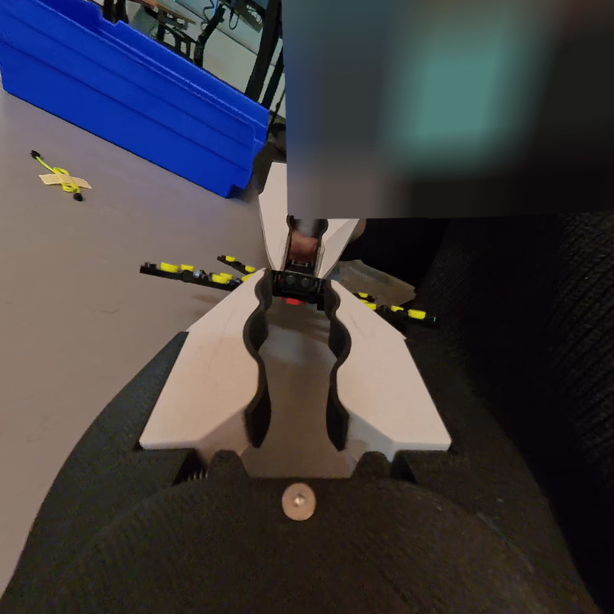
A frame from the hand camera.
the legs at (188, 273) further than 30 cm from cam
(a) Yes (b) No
b

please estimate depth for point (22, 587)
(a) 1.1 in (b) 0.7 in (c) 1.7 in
c

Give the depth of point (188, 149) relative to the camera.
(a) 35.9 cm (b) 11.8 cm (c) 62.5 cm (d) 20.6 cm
a

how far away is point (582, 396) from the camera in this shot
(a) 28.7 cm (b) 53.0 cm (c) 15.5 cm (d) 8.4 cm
c

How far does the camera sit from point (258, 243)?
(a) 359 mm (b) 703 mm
a

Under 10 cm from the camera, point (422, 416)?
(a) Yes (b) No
a

